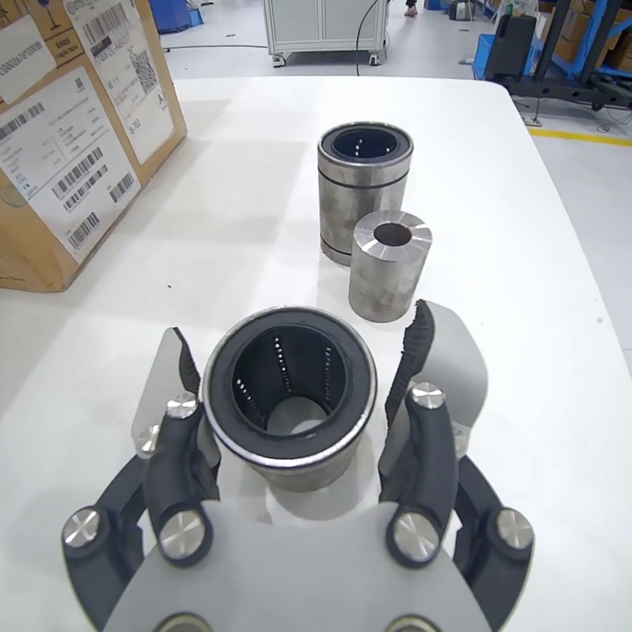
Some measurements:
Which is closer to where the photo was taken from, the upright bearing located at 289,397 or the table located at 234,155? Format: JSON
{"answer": "upright bearing"}
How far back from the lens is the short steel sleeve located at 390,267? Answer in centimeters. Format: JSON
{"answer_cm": 14.4}
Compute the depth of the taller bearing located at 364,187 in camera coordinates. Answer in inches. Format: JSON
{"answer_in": 6.3}
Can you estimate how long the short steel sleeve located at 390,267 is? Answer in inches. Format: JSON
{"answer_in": 2.4}
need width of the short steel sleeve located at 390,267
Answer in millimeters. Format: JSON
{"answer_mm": 35}
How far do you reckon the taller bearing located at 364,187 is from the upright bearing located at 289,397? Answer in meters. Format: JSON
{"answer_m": 0.113}
